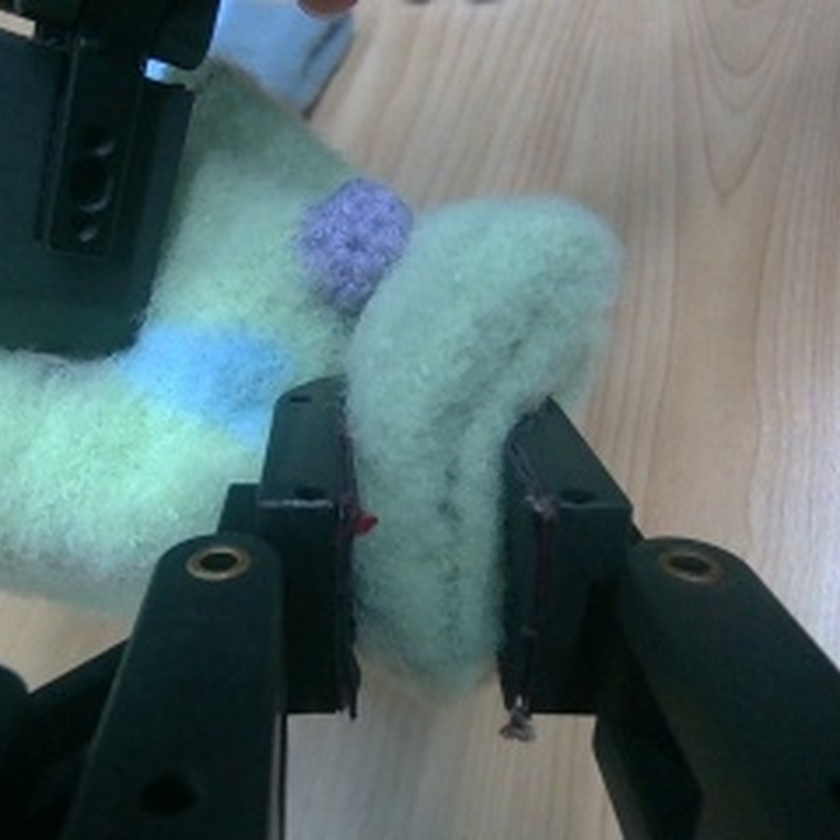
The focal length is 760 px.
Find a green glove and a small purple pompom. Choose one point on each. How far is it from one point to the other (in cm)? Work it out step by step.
Green glove: at (439, 474), depth ~ 8.5 cm
Small purple pompom: at (355, 243), depth ~ 8.9 cm
Difference across the image ~ 2.8 cm
Depth difference = 8.9 - 8.5 = 0.4 cm
Straight-line distance = sqrt(difference across the image**2 + depth difference**2) = sqrt(2.8**2 + 0.4**2) = 2.8 cm
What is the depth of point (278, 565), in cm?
6.6
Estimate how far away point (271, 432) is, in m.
0.083
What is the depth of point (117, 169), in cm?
8.1
